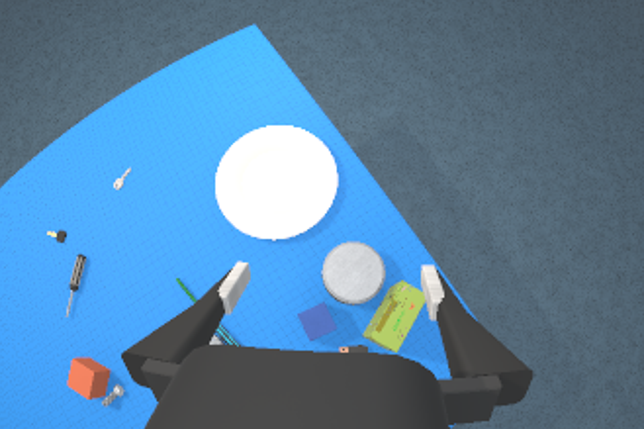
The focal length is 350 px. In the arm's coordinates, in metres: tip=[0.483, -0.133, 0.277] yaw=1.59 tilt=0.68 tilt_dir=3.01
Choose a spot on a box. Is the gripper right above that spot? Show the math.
Box: at (394, 316)
Where the gripper would land if lowered straight down: (326, 307)
Offset right in the image ≈ 0.080 m
Offset up in the image ≈ -0.013 m
Image right, in the arm's axes = (cos(yaw), sin(yaw)) = (cos(1.59), sin(1.59)) = (-0.019, 1.000)
Image up, in the arm's axes = (-sin(yaw), cos(yaw)) = (-1.000, -0.019)
Move = offset right × image right + offset up × image up = 0.080 × (-0.019, 1.000) + (-0.013) × (-1.000, -0.019) = (0.011, 0.080) m
New position = tip + move = (0.483, -0.133) + (0.011, 0.080) = (0.494, -0.053) m
Length of the move = √(0.011² + 0.080²) = 0.081 m
Lined up (within 0.02 m)? 0.081 ≥ 0.02, so no
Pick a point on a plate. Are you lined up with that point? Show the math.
Plate: at (276, 183)
Where the gripper would land if lowered straight down: (326, 307)
Offset right in the image ≈ -0.082 m
Offset up in the image ≈ 0.184 m
Image right, in the arm's axes = (cos(yaw), sin(yaw)) = (cos(1.59), sin(1.59)) = (-0.019, 1.000)
Image up, in the arm's axes = (-sin(yaw), cos(yaw)) = (-1.000, -0.019)
Move = offset right × image right + offset up × image up = -0.082 × (-0.019, 1.000) + 0.184 × (-1.000, -0.019) = (-0.182, -0.085) m
New position = tip + move = (0.483, -0.133) + (-0.182, -0.085) = (0.301, -0.218) m
Length of the move = √((-0.182)² + (-0.085)²) = 0.201 m
Lined up (within 0.02 m)? 0.201 ≥ 0.02, so no
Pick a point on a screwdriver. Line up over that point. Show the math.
Screwdriver: at (222, 330)
Where the gripper would land if lowered straight down: (326, 307)
Offset right in the image ≈ -0.143 m
Offset up in the image ≈ -0.039 m
Image right, in the arm's axes = (cos(yaw), sin(yaw)) = (cos(1.59), sin(1.59)) = (-0.019, 1.000)
Image up, in the arm's axes = (-sin(yaw), cos(yaw)) = (-1.000, -0.019)
Move = offset right × image right + offset up × image up = -0.143 × (-0.019, 1.000) + (-0.039) × (-1.000, -0.019) = (0.042, -0.142) m
New position = tip + move = (0.483, -0.133) + (0.042, -0.142) = (0.525, -0.275) m
Length of the move = √(0.042² + (-0.142)²) = 0.148 m
Lined up before moving (within 0.02 m)? 0.148 ≥ 0.02, so no
